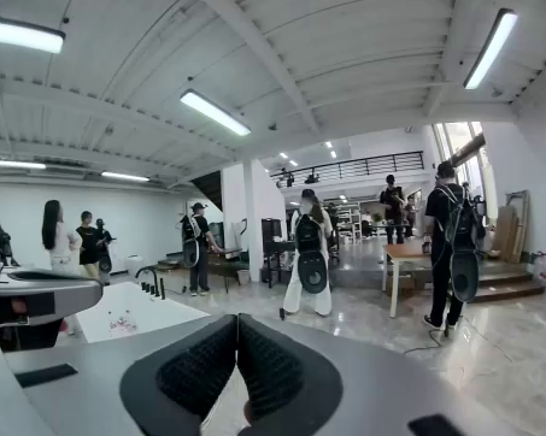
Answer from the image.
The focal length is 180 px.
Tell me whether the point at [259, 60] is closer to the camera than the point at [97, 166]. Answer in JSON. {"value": true}
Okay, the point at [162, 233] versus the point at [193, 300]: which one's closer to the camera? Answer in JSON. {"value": "point at [193, 300]"}
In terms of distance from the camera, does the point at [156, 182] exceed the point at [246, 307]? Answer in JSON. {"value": true}
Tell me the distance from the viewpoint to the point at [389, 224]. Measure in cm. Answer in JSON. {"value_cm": 365}
